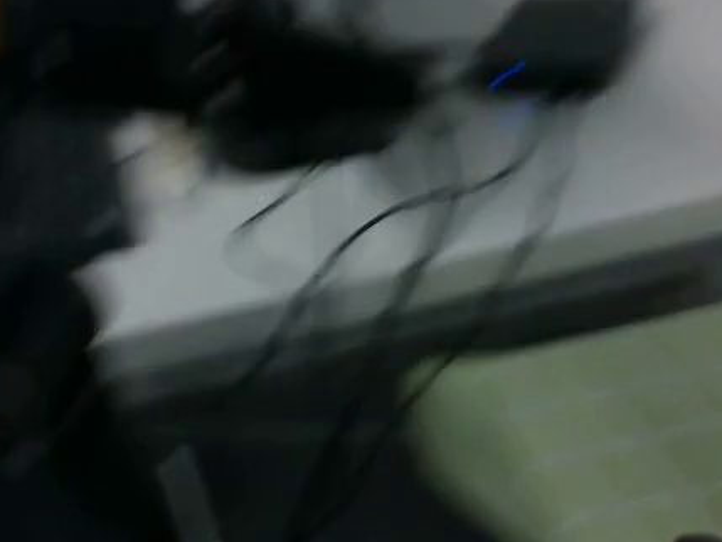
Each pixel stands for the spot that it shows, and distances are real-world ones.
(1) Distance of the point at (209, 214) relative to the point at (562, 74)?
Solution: 11.1 inches
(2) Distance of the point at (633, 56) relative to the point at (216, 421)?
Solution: 17.7 inches
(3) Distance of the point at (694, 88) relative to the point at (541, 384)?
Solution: 12.6 inches
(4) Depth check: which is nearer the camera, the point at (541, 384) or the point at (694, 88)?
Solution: the point at (541, 384)
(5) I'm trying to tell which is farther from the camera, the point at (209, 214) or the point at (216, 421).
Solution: the point at (209, 214)
